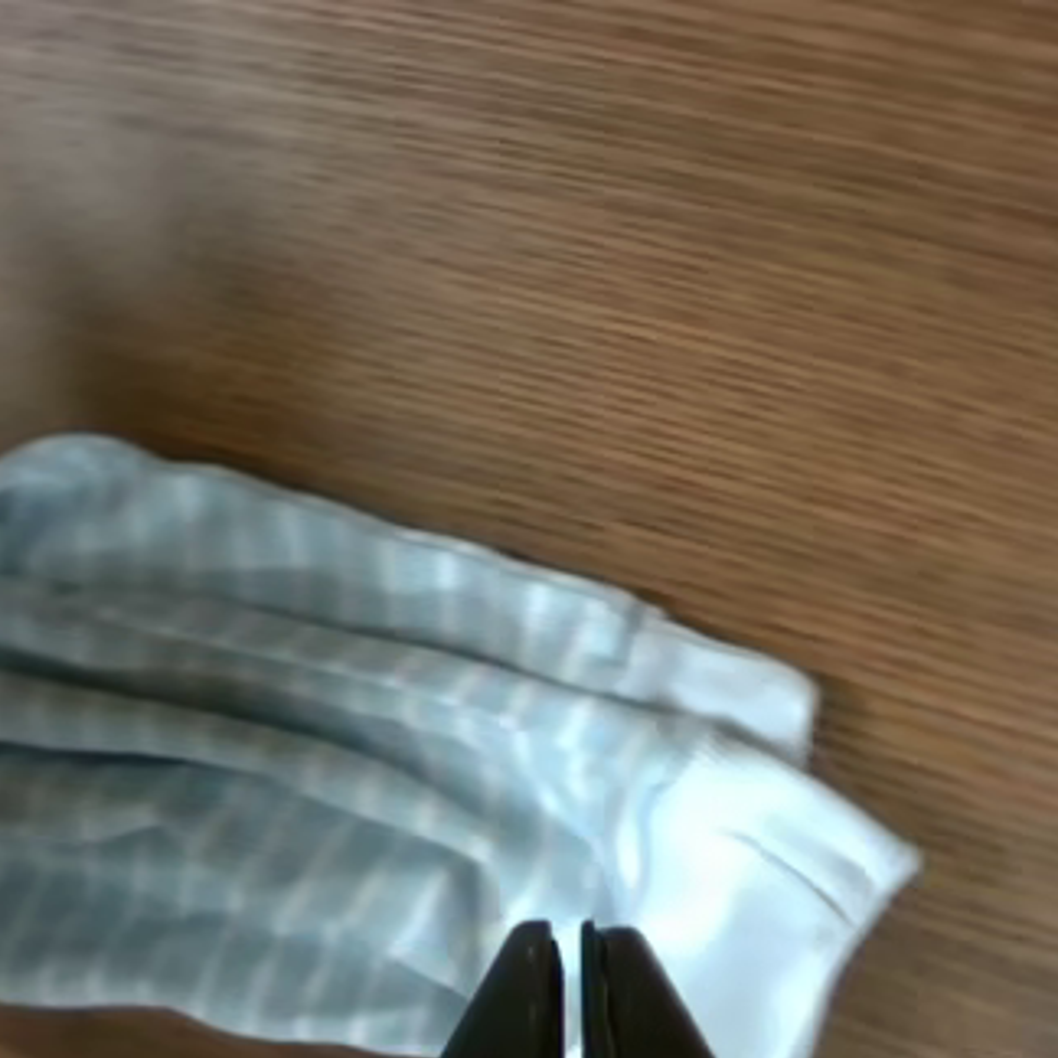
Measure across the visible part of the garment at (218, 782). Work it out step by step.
Real size ~ 9.5 cm
Edge pixels: (182, 1011), (266, 486)
Size in the image = sqrt((266 - 182)**2 + (1011 - 486)**2) = 532 px
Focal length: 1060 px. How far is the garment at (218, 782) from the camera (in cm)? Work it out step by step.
Depth = focal length * real size / size in the image = 1060 * 9.5 / 532 = 18.9 cm
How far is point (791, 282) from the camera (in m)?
0.17
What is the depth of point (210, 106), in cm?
18.6
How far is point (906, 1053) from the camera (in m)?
0.18
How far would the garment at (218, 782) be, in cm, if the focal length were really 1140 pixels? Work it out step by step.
Depth = focal length * real size / size in the image = 1140 * 9.5 / 532 = 20.4 cm
